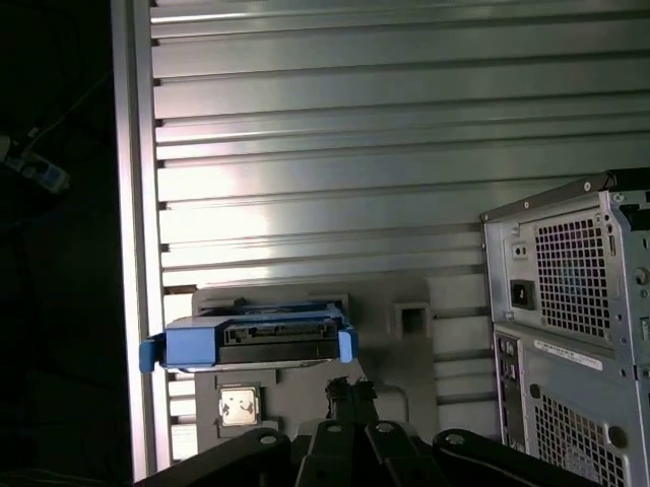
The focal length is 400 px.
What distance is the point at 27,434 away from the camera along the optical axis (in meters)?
1.16

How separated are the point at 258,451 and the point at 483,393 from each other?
12.94 inches

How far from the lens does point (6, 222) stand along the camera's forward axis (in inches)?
46.04

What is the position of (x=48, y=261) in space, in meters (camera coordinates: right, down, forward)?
(-0.815, 0.038, 1.172)

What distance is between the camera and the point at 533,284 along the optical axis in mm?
317

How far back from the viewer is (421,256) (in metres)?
0.38

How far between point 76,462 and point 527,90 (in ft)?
4.71

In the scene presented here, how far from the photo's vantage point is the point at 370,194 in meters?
0.38

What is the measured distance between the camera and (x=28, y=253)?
3.836 feet

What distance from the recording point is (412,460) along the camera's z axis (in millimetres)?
94

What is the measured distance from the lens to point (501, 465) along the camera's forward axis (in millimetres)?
96

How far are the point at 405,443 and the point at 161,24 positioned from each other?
42.6cm

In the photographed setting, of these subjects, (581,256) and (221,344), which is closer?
(221,344)

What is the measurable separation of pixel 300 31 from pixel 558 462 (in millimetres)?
418

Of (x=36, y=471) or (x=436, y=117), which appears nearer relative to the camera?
(x=436, y=117)

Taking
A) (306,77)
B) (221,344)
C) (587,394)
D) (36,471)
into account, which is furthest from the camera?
(36,471)

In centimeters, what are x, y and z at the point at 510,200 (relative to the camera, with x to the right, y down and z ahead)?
(17.7, -4.6, 38.1)
